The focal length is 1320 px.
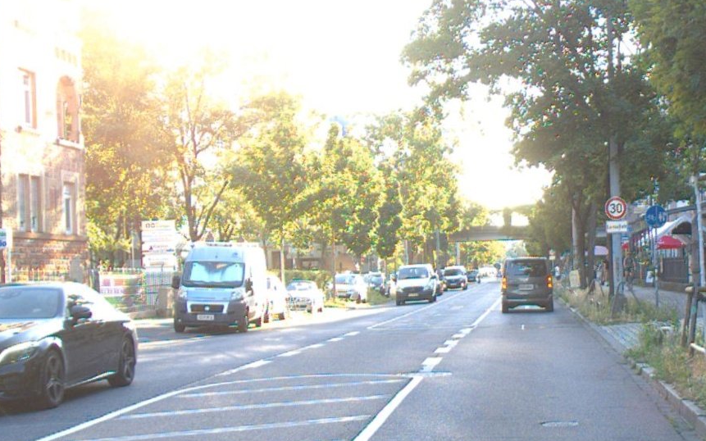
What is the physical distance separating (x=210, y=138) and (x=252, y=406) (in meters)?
54.0

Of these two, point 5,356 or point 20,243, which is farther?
point 20,243

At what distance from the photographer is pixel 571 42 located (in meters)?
38.1

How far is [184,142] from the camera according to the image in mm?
69095

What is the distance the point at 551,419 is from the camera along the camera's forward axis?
13.0m

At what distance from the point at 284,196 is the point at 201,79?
16.2m

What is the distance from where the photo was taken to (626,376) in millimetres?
17749

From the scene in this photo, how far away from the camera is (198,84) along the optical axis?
67.4 meters

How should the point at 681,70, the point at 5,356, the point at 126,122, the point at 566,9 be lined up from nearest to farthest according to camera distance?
the point at 681,70 → the point at 5,356 → the point at 566,9 → the point at 126,122

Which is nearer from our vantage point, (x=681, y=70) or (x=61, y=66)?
(x=681, y=70)

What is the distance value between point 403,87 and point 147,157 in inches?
962

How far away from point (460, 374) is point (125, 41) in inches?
2106

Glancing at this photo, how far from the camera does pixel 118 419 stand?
14265 mm

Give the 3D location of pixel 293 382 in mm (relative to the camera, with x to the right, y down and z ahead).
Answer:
(-778, 2083, 18064)

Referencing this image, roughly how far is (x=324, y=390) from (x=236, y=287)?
22.9 meters

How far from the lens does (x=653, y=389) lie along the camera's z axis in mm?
15828

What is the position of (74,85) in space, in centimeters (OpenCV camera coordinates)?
(-1077, -501, 5376)

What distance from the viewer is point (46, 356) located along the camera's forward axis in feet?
51.2

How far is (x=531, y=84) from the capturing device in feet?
116

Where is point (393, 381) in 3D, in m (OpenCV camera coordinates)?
(0.55, 2.06, 17.84)

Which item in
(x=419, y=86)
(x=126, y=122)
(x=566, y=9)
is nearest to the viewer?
(x=566, y=9)

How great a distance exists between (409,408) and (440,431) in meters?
2.02

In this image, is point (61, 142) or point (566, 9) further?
point (61, 142)
